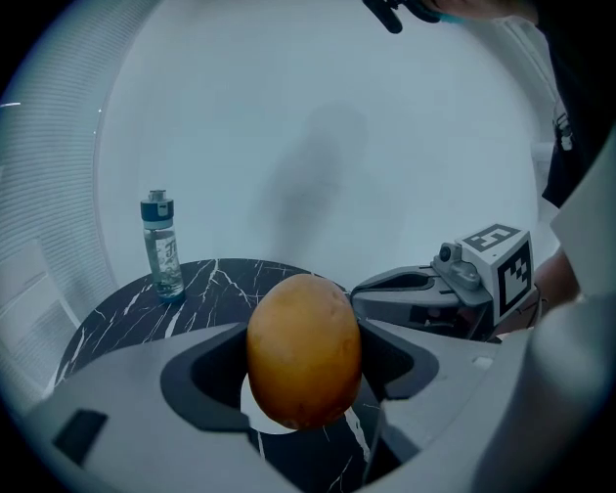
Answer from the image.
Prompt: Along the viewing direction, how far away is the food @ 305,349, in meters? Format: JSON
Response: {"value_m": 0.067}

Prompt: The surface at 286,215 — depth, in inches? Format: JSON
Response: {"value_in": 23.9}

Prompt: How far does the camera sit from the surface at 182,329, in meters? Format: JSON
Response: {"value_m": 0.229}

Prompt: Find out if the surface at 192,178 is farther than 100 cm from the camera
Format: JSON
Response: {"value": false}

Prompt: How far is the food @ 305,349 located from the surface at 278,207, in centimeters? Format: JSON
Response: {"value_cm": 58.6}

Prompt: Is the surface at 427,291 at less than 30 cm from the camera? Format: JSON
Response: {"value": true}

